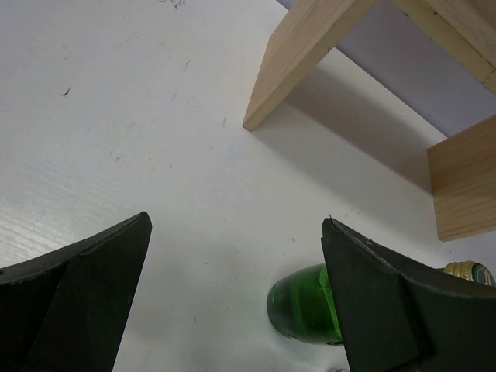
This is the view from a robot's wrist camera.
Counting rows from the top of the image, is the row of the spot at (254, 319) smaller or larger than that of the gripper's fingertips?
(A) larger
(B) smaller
A
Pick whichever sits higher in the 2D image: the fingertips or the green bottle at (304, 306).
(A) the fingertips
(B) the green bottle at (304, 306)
A
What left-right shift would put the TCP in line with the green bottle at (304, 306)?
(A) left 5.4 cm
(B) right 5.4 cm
B
